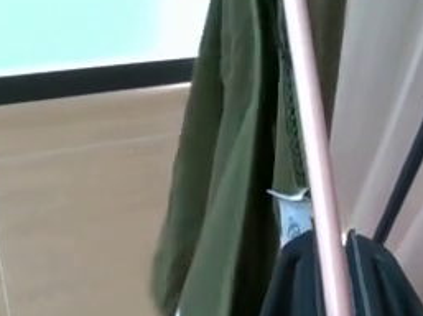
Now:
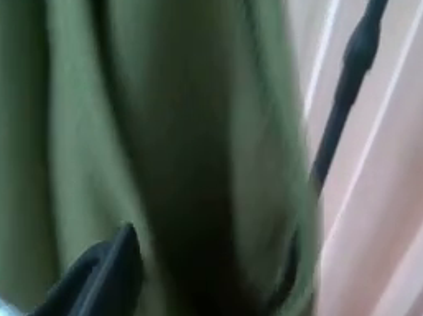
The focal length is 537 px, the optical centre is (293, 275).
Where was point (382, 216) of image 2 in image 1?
out of view
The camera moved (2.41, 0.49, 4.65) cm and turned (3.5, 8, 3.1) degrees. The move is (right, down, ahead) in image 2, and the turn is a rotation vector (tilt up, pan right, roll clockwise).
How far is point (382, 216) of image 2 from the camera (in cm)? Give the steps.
In image 1: out of view, so can't triangulate
Estimated depth ≈ 77.8 cm
